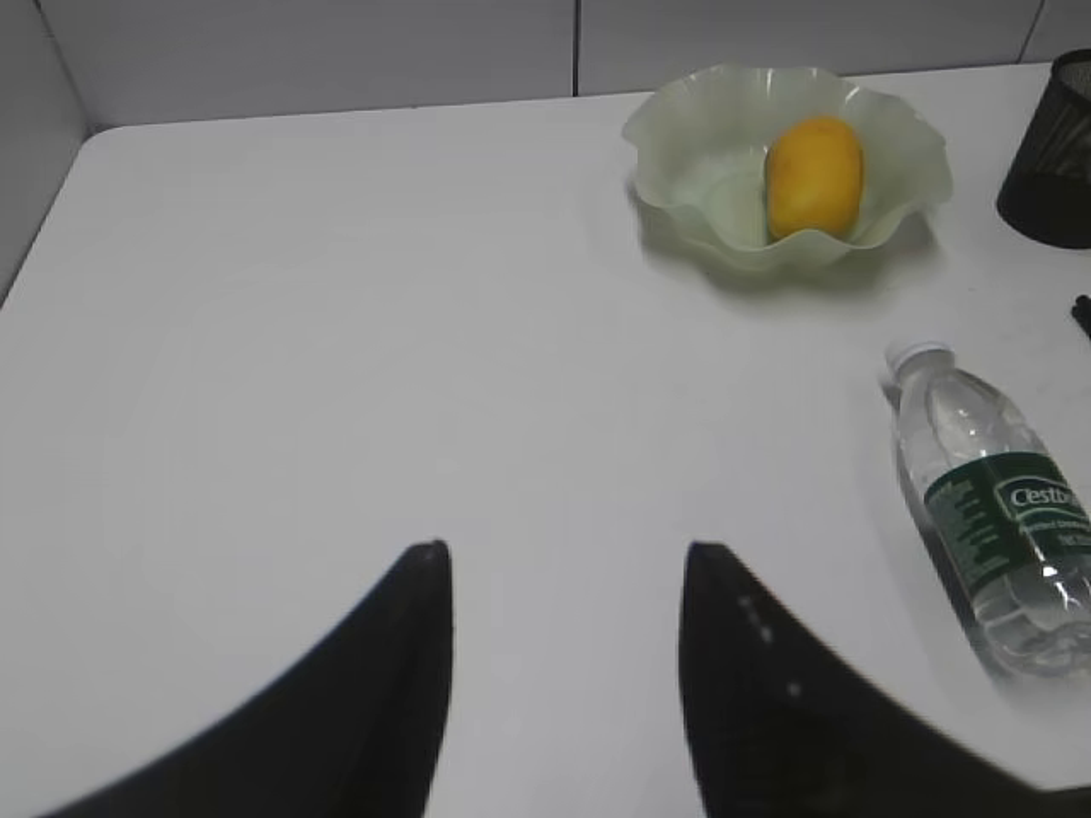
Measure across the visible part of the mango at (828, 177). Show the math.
Physical size ~ 6.0 cm
Edge pixels: (766, 181), (863, 176)
Size in the image = sqrt((863 - 766)**2 + (181 - 176)**2) = 97 px
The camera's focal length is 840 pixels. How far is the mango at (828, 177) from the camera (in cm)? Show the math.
Distance = focal length * physical size / size in the image = 840 * 6.0 / 97 = 52.0 cm
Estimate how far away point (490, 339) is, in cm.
49.9
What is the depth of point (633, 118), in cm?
57.4
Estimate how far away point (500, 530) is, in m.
0.41
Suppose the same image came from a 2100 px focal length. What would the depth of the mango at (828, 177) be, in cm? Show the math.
Distance = focal length * physical size / size in the image = 2100 * 6.0 / 97 = 129.9 cm
